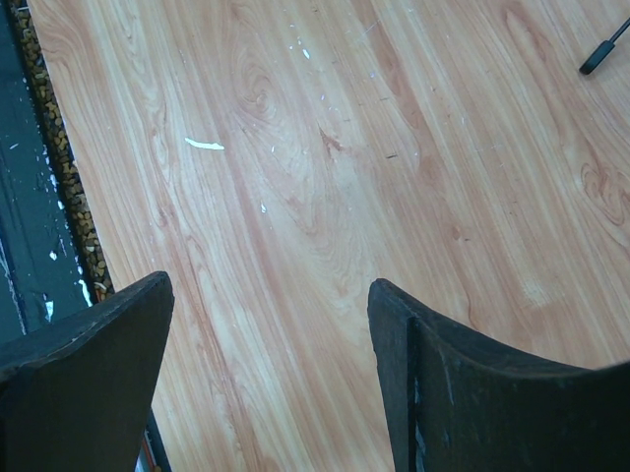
* **proximity winner the spot at (88, 247) vs the spot at (564, 304):** spot at (564, 304)
* **straight-line distance the spot at (337, 185) to the spot at (129, 49) (centimetres):** 21.2
* **distance from camera to the spot at (94, 222) (centimetres):** 33.6
* **depth reading for the spot at (129, 49) (centimetres):** 34.4
* **the spot at (112, 283) z distance from camera (centimetres):** 33.0
